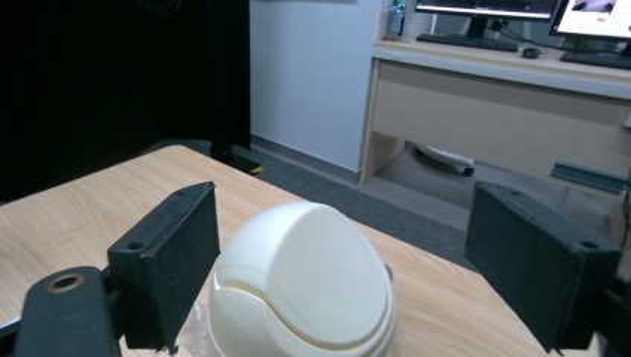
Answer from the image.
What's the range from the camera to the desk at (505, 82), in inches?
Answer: ~46in
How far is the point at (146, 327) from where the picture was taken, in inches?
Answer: ~3in
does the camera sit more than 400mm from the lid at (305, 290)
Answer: no
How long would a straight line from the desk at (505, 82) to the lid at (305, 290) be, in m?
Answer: ~1.27m
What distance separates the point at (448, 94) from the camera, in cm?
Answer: ~131cm
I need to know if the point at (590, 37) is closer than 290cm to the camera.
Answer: yes
